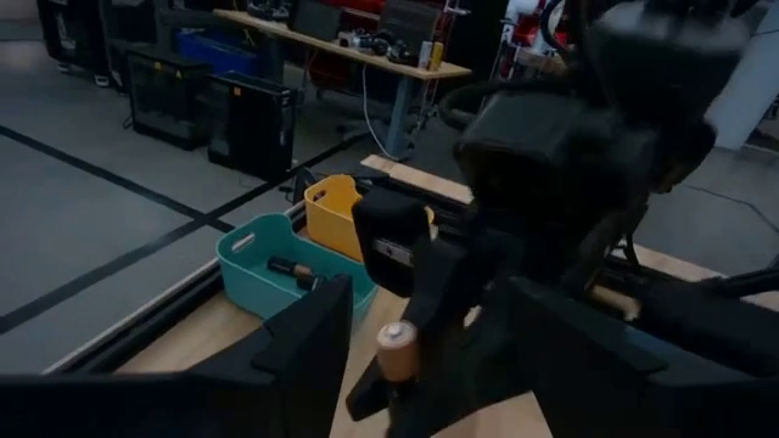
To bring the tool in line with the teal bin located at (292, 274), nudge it left.
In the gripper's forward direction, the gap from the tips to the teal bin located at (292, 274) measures 29.1 centimeters.
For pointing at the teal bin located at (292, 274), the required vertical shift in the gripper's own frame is down.
